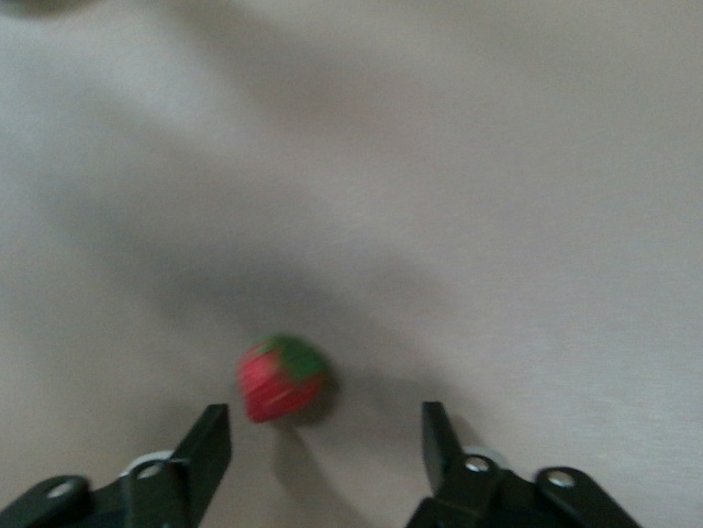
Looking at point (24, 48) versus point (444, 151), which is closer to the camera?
point (444, 151)

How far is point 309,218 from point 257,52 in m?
0.096

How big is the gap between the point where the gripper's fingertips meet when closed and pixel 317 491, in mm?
32

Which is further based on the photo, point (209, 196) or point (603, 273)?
point (209, 196)

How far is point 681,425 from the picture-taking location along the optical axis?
0.147 meters

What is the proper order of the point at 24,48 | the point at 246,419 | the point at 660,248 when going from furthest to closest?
the point at 24,48 → the point at 246,419 → the point at 660,248

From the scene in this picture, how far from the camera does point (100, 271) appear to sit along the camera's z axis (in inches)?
8.44

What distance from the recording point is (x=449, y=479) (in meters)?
0.106

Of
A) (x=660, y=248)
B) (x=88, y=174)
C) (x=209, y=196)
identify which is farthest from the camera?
(x=88, y=174)

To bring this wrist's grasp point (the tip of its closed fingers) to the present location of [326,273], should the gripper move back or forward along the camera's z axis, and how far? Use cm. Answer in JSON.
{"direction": "forward", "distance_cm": 2.3}

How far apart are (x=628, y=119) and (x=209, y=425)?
0.641 ft

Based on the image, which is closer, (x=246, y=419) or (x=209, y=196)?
(x=246, y=419)

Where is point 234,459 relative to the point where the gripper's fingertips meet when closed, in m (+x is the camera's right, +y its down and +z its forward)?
(-0.040, 0.023, 0.017)

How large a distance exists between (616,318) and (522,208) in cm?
5.4

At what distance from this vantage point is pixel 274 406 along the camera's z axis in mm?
167

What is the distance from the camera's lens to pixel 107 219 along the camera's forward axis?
0.720ft

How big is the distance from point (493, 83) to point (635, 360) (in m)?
0.126

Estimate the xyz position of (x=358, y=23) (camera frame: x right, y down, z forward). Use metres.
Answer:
(0.002, -0.118, 0.207)

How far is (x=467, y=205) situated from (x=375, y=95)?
0.225ft

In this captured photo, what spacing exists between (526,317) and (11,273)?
0.260 meters

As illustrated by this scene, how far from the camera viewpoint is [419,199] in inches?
7.23

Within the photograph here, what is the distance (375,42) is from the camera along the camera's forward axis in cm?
20.3

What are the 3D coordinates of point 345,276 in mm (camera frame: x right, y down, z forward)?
(-4, 5, 185)

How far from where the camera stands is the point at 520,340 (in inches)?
6.45

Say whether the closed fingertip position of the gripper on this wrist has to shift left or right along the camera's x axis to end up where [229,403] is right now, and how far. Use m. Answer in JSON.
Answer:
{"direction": "left", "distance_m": 0.044}

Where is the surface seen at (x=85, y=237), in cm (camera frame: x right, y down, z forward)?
(-14.1, -1.5, 22.1)

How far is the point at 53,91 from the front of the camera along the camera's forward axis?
0.246 meters
